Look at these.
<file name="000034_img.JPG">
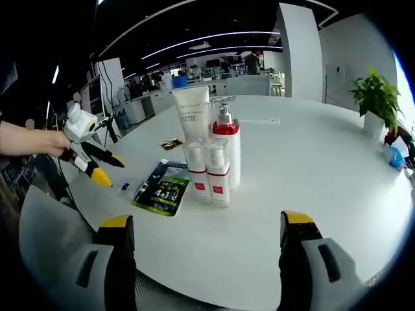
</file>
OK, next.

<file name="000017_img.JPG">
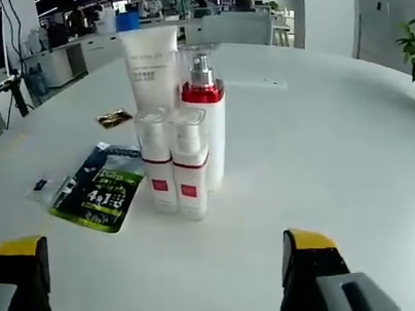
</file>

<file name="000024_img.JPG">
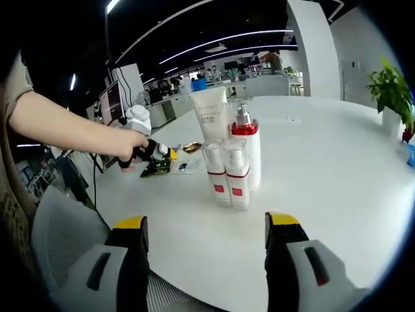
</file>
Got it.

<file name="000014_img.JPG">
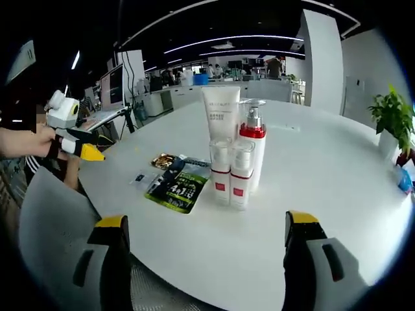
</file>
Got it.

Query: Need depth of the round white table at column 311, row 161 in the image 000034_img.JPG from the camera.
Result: 27.0 centimetres
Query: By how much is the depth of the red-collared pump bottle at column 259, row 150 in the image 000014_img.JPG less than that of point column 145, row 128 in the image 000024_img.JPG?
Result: 10.6 centimetres
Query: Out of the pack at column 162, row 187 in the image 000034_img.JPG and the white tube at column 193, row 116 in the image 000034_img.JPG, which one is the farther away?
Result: The pack
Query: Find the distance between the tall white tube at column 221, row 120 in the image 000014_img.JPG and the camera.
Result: 20.2 centimetres
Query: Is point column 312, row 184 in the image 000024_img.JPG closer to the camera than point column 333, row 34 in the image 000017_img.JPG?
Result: Yep
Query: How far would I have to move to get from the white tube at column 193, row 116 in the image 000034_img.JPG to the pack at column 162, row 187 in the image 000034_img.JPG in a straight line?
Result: 16.7 centimetres
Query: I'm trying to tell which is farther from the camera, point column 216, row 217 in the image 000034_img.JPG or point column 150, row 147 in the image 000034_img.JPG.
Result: Point column 150, row 147 in the image 000034_img.JPG
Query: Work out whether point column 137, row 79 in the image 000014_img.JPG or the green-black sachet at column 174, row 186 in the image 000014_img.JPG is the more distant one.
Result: Point column 137, row 79 in the image 000014_img.JPG
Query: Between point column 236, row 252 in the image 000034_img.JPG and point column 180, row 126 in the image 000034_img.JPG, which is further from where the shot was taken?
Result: Point column 180, row 126 in the image 000034_img.JPG
